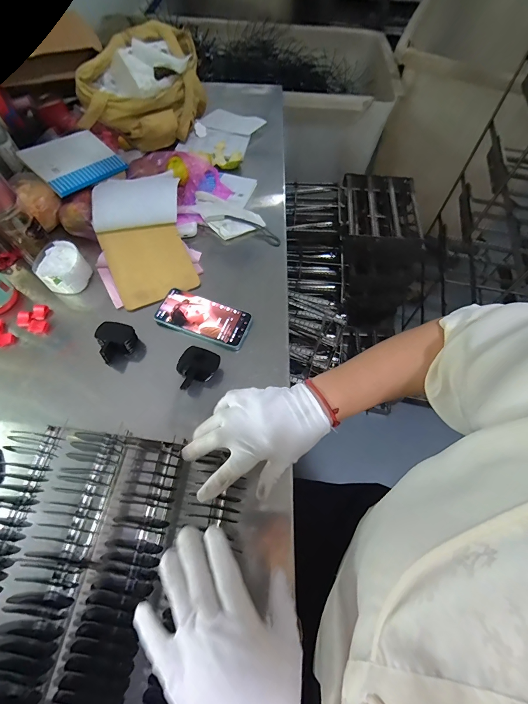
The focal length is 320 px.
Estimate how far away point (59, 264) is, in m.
0.558
